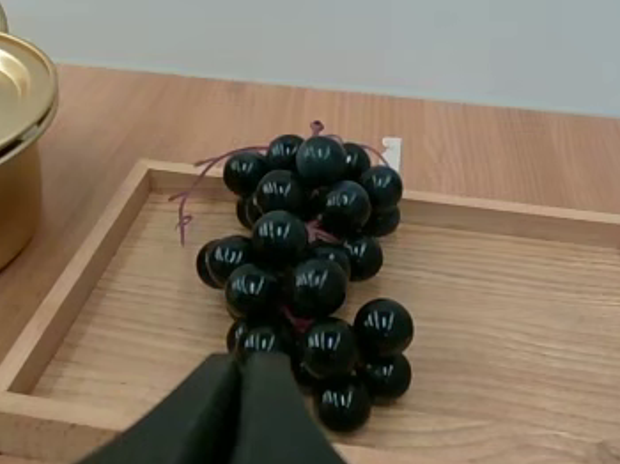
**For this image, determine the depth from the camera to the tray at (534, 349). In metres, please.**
Its depth is about 0.282 metres.

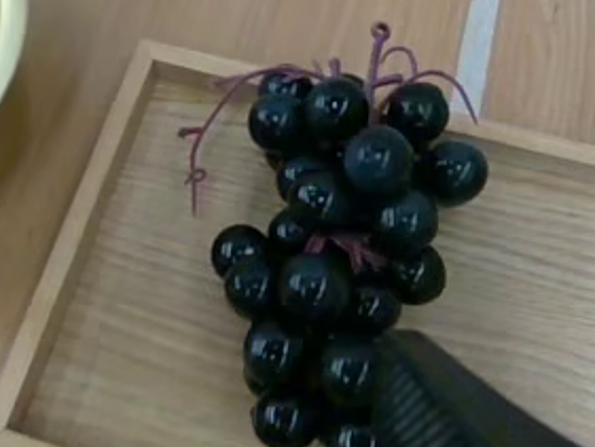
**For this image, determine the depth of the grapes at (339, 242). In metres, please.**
Its depth is about 0.263 metres.

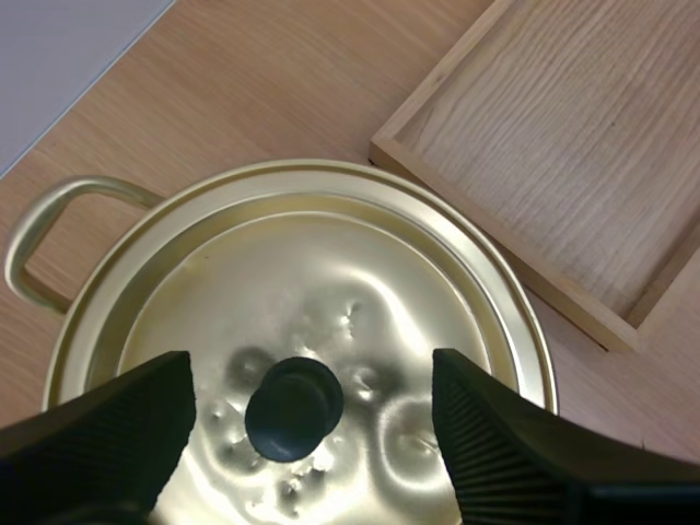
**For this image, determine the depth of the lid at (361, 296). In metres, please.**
Its depth is about 0.147 metres.

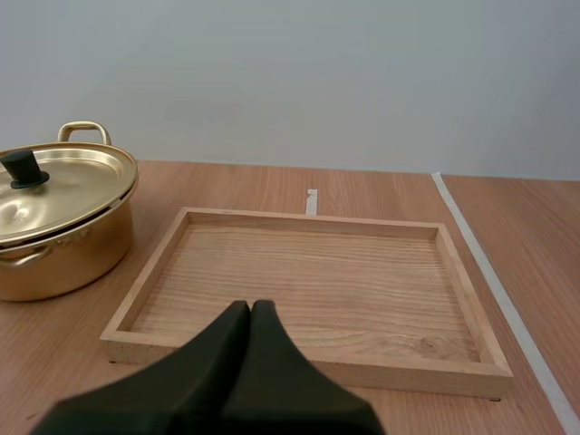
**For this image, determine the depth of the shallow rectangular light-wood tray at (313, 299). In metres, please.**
Its depth is about 0.277 metres.

